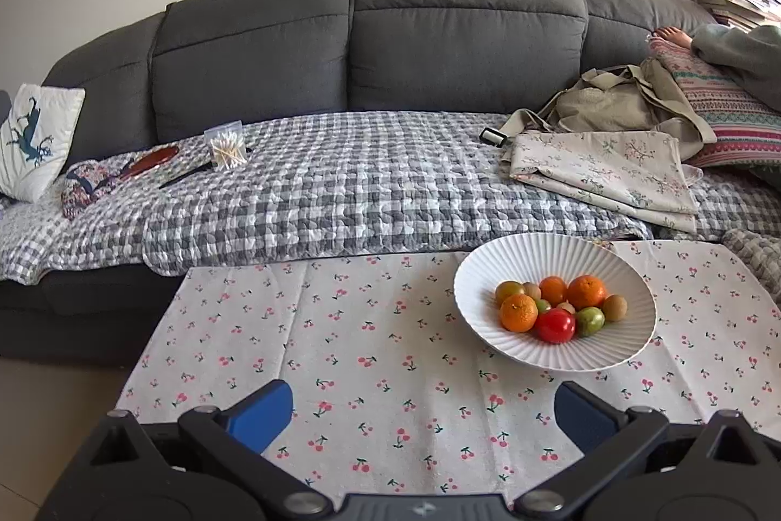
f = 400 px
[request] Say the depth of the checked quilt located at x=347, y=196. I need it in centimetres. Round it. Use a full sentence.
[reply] The camera is separated from the checked quilt located at x=347, y=196 by 53 centimetres.
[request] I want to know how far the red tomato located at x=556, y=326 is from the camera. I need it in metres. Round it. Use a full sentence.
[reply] The distance from the camera to the red tomato located at x=556, y=326 is 0.36 metres.
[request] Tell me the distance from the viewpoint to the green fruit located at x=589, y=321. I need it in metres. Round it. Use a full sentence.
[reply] The green fruit located at x=589, y=321 has a depth from the camera of 0.37 metres.
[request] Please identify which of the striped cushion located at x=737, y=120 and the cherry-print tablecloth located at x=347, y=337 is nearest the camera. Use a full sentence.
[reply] For the striped cushion located at x=737, y=120 versus the cherry-print tablecloth located at x=347, y=337, closer to the camera is the cherry-print tablecloth.
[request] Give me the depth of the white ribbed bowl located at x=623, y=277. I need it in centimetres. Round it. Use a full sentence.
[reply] Relative to the camera, the white ribbed bowl located at x=623, y=277 sits at a depth of 42 centimetres.
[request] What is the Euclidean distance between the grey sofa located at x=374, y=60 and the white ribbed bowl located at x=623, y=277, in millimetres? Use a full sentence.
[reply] The white ribbed bowl located at x=623, y=277 lies at a distance from the grey sofa located at x=374, y=60 of about 774 millimetres.
